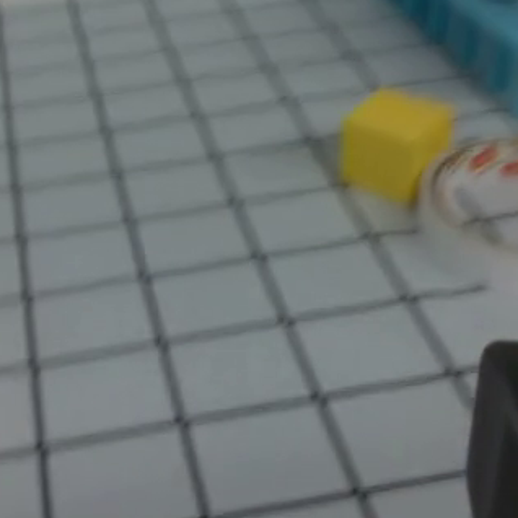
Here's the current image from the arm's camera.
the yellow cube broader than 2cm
Yes.
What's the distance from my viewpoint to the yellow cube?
Roughly 41.0cm.
